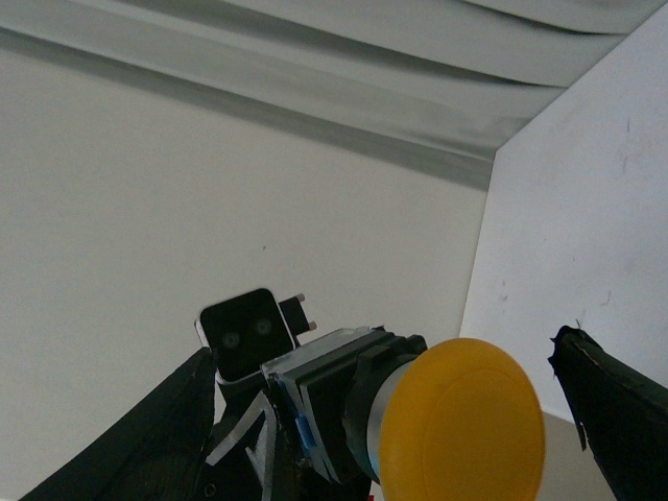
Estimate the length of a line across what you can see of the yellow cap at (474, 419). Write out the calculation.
Real size ≈ 3.1 cm
Opposite edges: (381, 419), (544, 419)
Size in pixels = 544 - 381 = 163 px
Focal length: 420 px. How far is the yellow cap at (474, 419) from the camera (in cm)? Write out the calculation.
Distance from the camera = focal length * real size / size in pixels = 420 * 3.1 / 163 = 8.0 cm
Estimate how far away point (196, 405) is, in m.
0.088
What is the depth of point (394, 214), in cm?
82.8
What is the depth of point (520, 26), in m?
0.508
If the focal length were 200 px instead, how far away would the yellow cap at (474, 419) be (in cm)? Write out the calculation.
Distance from the camera = focal length * real size / size in pixels = 200 * 3.1 / 163 = 3.8 cm
